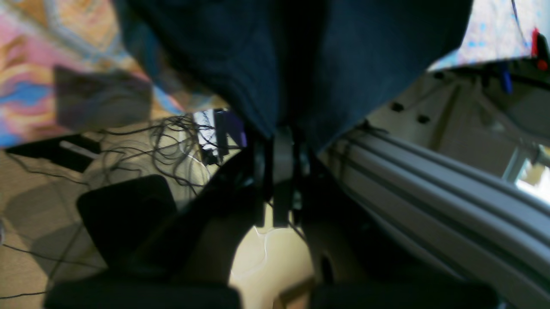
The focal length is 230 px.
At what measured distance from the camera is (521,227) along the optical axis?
0.132 metres

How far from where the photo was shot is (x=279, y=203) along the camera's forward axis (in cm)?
9.5

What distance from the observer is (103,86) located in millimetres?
131

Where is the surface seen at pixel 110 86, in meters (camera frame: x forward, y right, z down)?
(0.132, -0.096, -0.040)

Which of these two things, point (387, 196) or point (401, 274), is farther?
point (387, 196)

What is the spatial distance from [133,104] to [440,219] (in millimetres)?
211

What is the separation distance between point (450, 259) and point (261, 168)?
14.8cm

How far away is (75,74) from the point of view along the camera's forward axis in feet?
0.403

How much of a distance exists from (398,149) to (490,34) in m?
0.296

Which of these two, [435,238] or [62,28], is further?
[435,238]

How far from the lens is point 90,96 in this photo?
0.130 m

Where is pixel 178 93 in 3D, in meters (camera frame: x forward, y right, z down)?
(0.151, -0.065, -0.041)

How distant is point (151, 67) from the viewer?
13.8 centimetres

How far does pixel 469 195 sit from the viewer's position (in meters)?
0.153

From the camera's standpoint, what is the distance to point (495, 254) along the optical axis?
13.5 cm

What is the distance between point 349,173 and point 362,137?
0.035 m

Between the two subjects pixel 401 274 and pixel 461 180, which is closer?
pixel 401 274

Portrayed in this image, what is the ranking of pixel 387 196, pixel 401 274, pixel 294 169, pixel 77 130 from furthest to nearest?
pixel 387 196 → pixel 77 130 → pixel 294 169 → pixel 401 274

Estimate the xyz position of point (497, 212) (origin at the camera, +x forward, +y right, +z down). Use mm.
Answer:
(141, 134, 34)

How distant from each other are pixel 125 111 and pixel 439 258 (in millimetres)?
225

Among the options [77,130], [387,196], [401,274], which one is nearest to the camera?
[401,274]

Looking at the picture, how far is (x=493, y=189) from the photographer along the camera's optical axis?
0.157m

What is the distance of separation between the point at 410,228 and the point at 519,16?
0.432 meters
